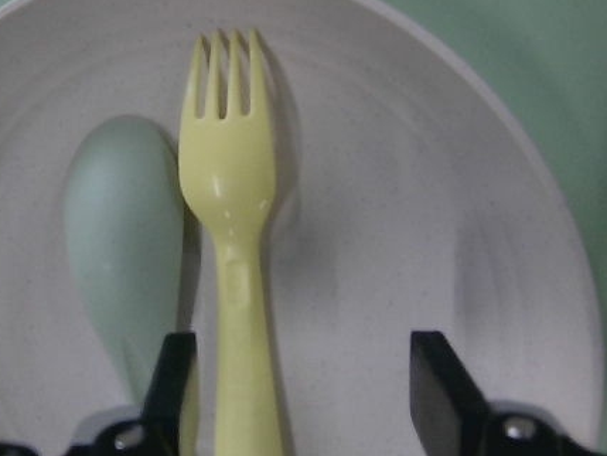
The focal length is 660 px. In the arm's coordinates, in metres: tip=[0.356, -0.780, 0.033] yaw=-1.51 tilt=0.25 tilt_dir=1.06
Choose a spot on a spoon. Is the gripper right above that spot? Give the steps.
Spoon: at (125, 244)
Where the gripper would land: (314, 340)
Gap right in the image ~ -0.049 m
Gap up in the image ~ 0.029 m
Image right, in the arm's axes = (cos(yaw), sin(yaw)) = (cos(-1.51), sin(-1.51)) = (0.061, -0.998)
Image up, in the arm's axes = (-sin(yaw), cos(yaw)) = (0.998, 0.061)
Move = gap right * image right + gap up * image up = -0.049 * (0.061, -0.998) + 0.029 * (0.998, 0.061) = (0.026, 0.051) m
New position = tip + move = (0.356, -0.780) + (0.026, 0.051) = (0.382, -0.729) m
Distance to move = sqrt(0.026**2 + 0.051**2) = 0.057 m
Lined up (within 0.02 m)? 0.057 >= 0.02, so no
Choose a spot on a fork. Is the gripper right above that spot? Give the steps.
Fork: at (229, 217)
Where the gripper would land: (314, 340)
Gap right in the image ~ -0.020 m
Gap up in the image ~ 0.036 m
Image right, in the arm's axes = (cos(yaw), sin(yaw)) = (cos(-1.51), sin(-1.51)) = (0.061, -0.998)
Image up, in the arm's axes = (-sin(yaw), cos(yaw)) = (0.998, 0.061)
Move = gap right * image right + gap up * image up = -0.020 * (0.061, -0.998) + 0.036 * (0.998, 0.061) = (0.035, 0.022) m
New position = tip + move = (0.356, -0.780) + (0.035, 0.022) = (0.391, -0.758) m
Distance to move = sqrt(0.035**2 + 0.022**2) = 0.041 m
Lined up (within 0.02 m)? 0.041 >= 0.02, so no
